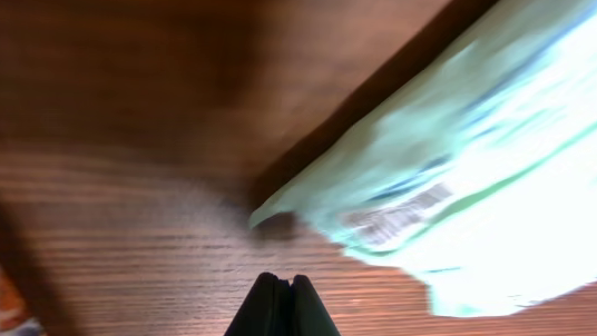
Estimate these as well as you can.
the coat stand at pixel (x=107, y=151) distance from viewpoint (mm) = coat stand not visible
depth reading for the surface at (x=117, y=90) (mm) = 70
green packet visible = true
